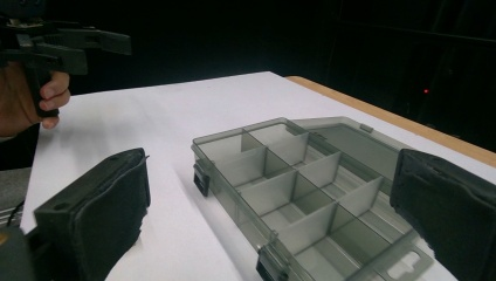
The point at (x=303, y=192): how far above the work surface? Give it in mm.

25

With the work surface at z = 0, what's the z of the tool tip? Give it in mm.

122

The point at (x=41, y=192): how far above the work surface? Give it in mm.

0

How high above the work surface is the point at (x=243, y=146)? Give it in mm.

20

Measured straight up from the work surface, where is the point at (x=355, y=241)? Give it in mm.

22

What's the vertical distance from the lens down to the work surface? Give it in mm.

183

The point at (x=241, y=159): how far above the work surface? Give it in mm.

35

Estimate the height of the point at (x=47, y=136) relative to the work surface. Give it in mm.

0

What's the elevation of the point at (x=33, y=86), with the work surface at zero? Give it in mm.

76

